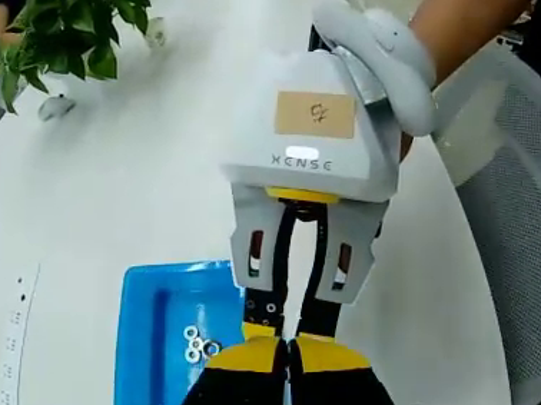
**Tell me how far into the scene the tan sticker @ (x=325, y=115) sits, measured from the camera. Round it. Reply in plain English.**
Approximately 4 in.

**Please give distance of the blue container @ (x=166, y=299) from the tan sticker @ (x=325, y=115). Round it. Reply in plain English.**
The distance is about 11 in.

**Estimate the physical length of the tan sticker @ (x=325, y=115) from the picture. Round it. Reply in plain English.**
Approximately 1 in.

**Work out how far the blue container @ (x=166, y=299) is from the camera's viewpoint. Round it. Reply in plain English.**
11 in from the camera.

